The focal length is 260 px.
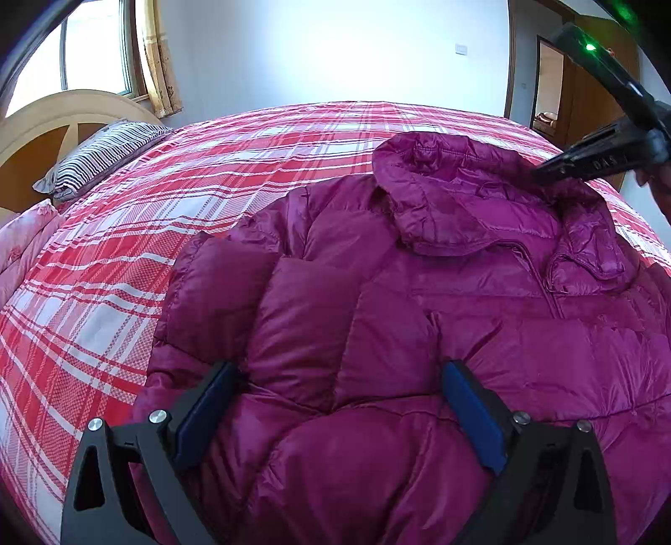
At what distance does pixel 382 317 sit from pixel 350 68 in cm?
205.1

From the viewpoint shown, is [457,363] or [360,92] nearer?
[457,363]

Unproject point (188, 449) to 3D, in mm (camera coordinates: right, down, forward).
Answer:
(-49, 52, 63)

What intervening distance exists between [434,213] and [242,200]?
0.652ft

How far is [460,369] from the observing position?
92mm

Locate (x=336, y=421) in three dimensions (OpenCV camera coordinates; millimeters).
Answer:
(0, 51, 92)

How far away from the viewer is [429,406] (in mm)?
96

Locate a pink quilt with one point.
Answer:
(25, 239)

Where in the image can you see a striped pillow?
(100, 154)

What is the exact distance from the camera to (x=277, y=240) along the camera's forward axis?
156 mm

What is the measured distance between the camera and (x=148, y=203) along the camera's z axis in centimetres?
28.2

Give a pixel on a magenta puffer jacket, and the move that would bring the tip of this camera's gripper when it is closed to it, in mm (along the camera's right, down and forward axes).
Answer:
(419, 318), offset (37, -22, -19)

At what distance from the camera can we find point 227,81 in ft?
4.534

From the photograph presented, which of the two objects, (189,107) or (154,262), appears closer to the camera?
(154,262)

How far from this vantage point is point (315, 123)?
19.67 inches

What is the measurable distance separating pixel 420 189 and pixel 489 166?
0.106 meters

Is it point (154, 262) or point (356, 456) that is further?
point (154, 262)

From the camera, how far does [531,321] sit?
10.6 cm

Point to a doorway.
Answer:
[545,92]

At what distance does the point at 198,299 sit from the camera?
0.111 meters

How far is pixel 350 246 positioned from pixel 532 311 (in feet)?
0.364

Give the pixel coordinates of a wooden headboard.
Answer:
(37, 122)
